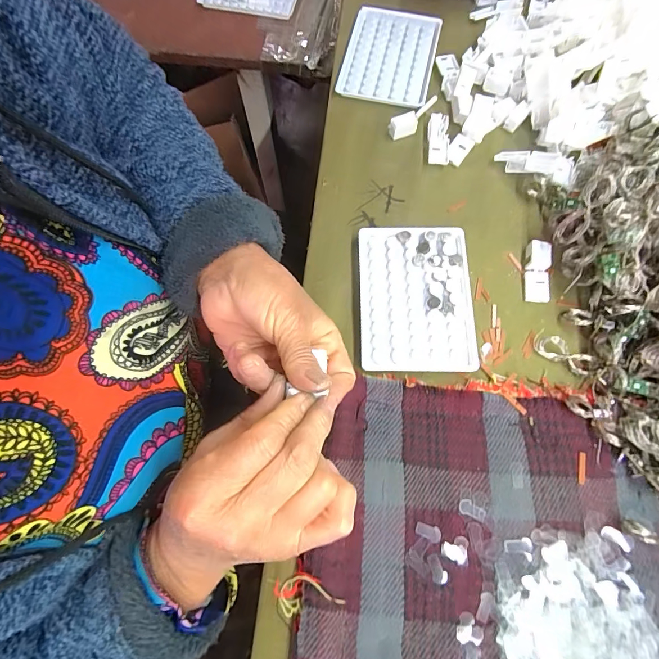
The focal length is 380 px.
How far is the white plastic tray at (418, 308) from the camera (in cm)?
33.0
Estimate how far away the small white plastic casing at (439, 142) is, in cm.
37.5
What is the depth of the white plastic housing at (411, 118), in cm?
37.8
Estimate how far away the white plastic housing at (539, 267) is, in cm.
33.6
